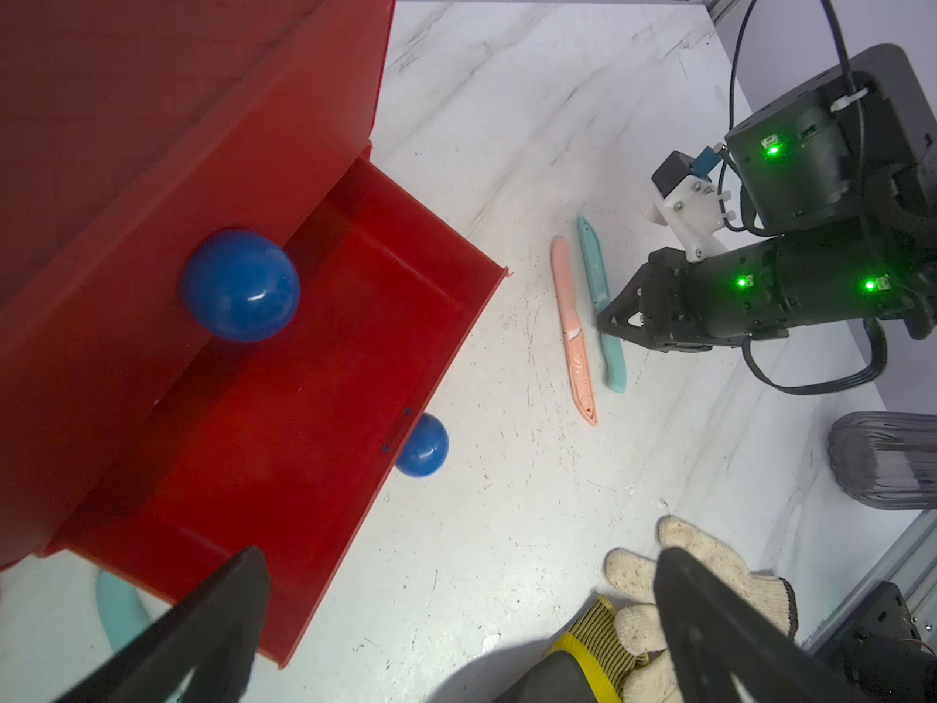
Question: How far forward of the tool tip is the teal knife, along the tool axis?
[A] 34.6 cm [B] 55.5 cm
Answer: A

Question: Figure out whether the teal knife lies left or right of the hand.
[A] left [B] right
Answer: B

